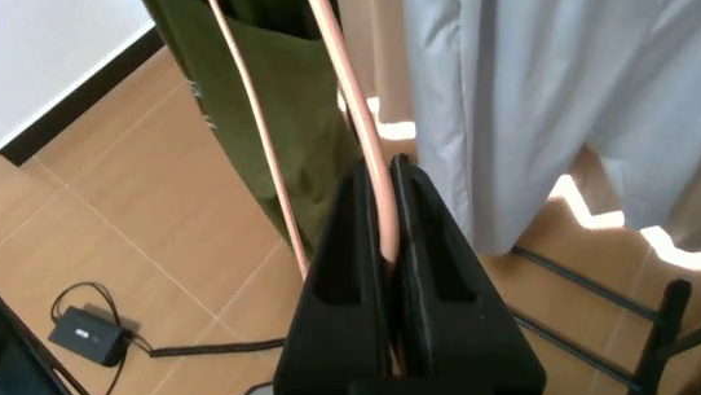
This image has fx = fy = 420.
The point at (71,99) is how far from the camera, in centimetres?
176 centimetres
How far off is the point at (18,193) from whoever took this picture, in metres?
1.58 metres
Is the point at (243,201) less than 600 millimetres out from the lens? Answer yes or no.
no
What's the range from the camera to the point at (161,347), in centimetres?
118 centimetres
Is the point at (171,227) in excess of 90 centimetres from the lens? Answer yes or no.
yes
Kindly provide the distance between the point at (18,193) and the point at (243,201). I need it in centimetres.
93 centimetres
